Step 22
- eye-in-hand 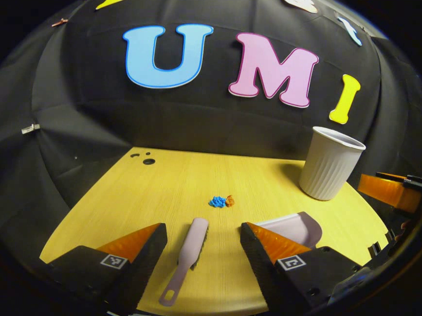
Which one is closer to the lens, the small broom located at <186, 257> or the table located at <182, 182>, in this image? The small broom
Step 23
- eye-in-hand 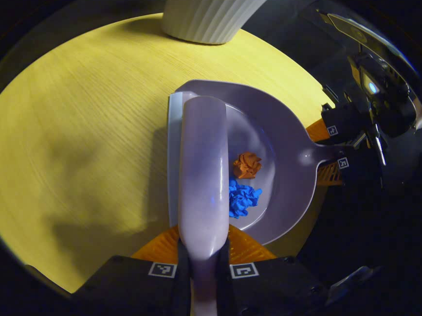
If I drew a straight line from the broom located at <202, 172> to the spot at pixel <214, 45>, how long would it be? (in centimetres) 34.4 cm
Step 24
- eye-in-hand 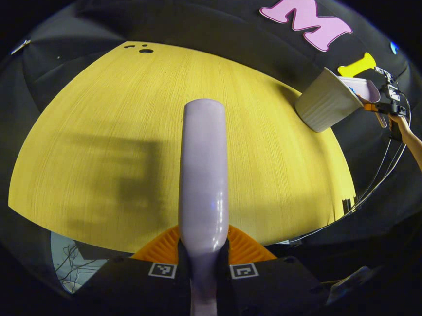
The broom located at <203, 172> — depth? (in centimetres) 11.3 cm
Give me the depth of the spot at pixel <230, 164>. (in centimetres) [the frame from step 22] 66.9 cm
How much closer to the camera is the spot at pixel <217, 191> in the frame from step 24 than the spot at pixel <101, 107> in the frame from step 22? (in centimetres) 43.2 cm
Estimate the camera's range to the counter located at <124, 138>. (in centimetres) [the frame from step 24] 24.6 cm
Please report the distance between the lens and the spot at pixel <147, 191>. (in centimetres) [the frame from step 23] 15.0 cm
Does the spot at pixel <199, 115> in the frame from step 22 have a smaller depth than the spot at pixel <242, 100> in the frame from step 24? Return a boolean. False
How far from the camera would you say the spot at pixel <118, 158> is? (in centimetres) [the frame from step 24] 22.7 cm
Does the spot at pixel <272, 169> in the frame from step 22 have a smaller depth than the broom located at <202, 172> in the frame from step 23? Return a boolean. False
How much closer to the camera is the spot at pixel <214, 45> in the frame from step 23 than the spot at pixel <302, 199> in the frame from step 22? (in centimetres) 19.7 cm
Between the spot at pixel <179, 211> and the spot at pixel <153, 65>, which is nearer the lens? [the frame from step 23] The spot at pixel <179, 211>
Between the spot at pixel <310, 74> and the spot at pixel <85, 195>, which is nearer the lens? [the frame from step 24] The spot at pixel <85, 195>
